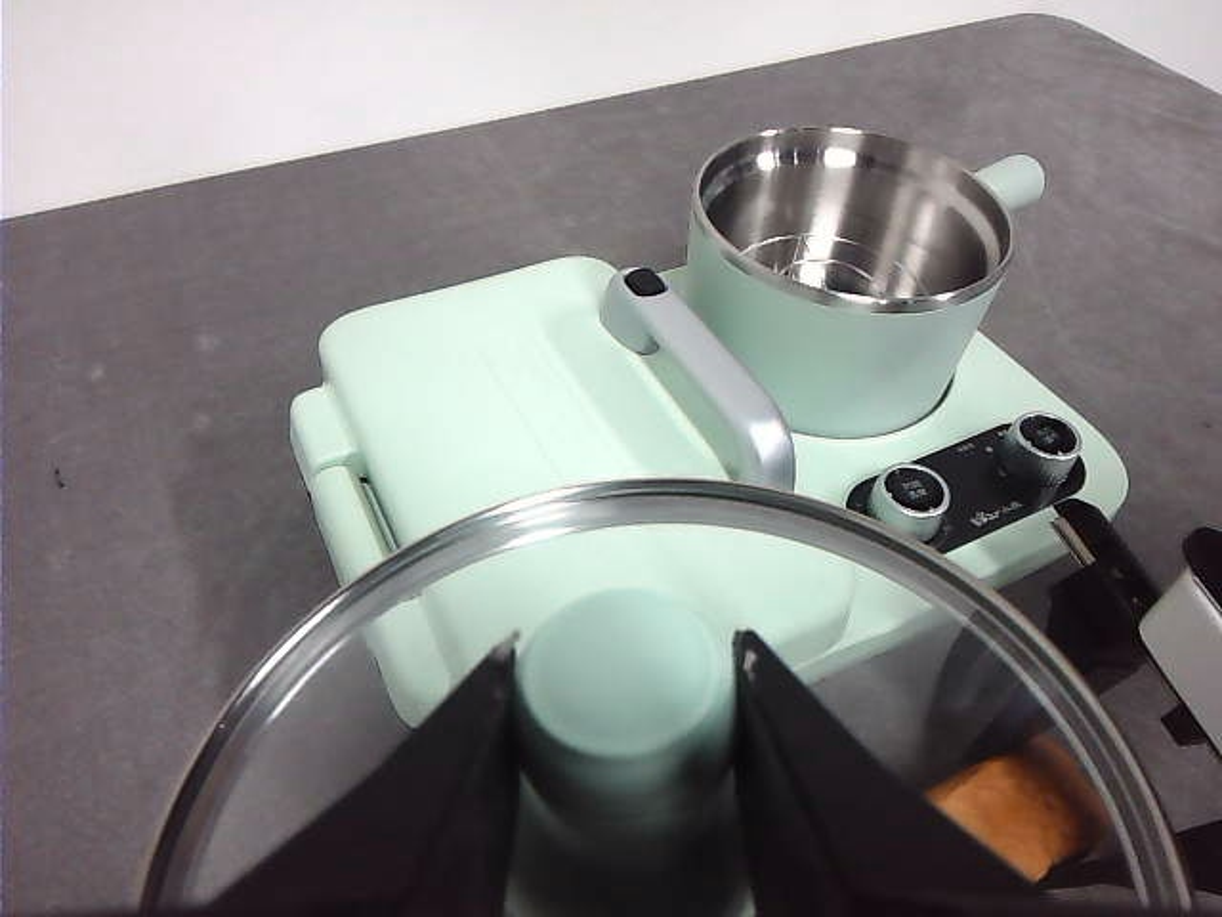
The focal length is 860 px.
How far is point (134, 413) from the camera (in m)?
0.503
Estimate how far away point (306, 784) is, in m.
0.157
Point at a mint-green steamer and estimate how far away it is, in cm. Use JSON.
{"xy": [842, 325], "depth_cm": 38.8}
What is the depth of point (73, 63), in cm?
57.7
